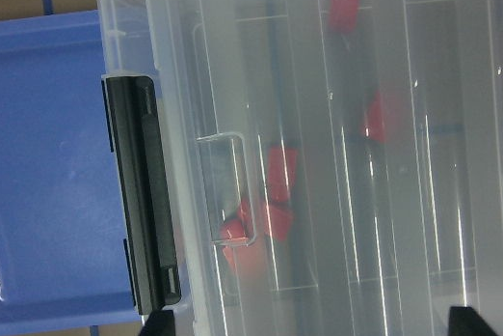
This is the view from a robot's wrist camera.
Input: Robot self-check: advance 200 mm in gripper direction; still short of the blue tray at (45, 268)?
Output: Yes
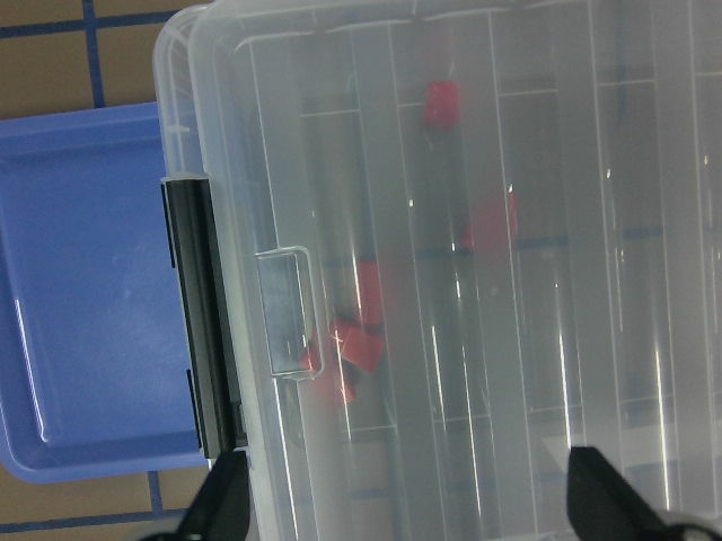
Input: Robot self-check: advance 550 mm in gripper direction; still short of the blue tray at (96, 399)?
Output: No
